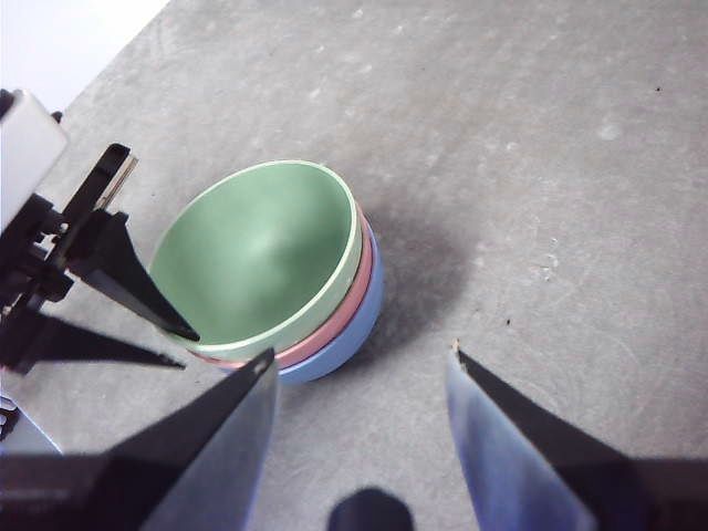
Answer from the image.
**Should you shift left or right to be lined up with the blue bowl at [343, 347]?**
The answer is left.

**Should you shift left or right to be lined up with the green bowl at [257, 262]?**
The answer is left.

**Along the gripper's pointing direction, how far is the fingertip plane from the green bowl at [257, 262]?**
Roughly 10.3 in ahead of the tips.

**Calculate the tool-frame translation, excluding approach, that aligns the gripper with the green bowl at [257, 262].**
It's 3.3 in left and 2.9 in down in the gripper's frame.

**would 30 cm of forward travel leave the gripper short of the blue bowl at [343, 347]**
no

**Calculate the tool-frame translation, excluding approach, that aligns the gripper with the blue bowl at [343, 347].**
Aligning the claw with the blue bowl at [343, 347] in the end effector's frame takes 0.5 in left and 3.8 in down.

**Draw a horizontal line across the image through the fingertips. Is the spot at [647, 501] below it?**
Yes.

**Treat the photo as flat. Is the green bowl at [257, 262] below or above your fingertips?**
In the photo, the green bowl at [257, 262] is above the fingertips.

